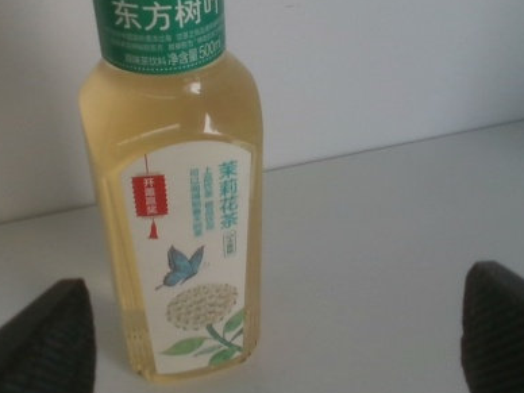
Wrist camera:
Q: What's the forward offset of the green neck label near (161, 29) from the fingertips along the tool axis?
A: 3.0 in
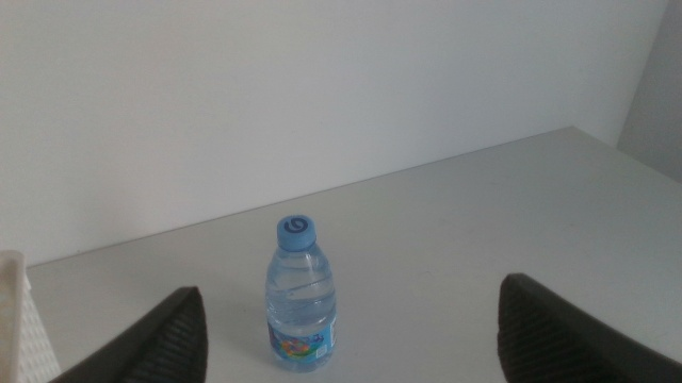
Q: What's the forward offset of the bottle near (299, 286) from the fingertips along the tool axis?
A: 9.7 in
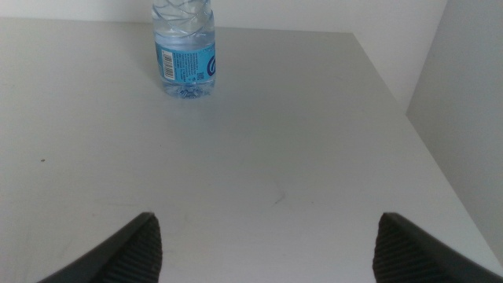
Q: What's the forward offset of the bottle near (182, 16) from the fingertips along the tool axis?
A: 11.3 in
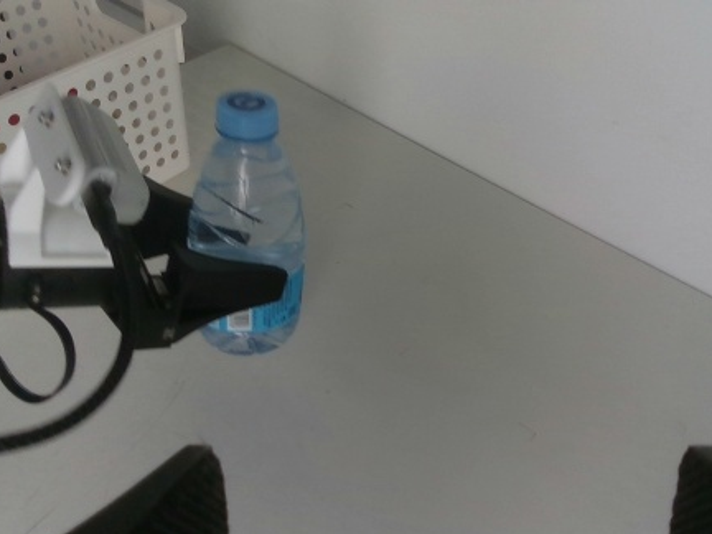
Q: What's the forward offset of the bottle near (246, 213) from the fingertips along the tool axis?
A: 12.3 in
